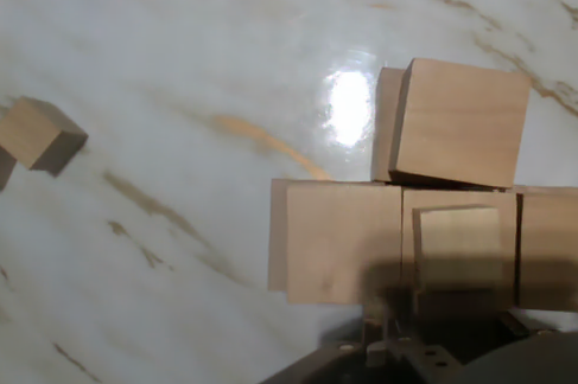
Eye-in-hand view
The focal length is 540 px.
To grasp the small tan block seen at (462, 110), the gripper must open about 5.1 centimetres.
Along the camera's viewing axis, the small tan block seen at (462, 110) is 22.1 centimetres out.
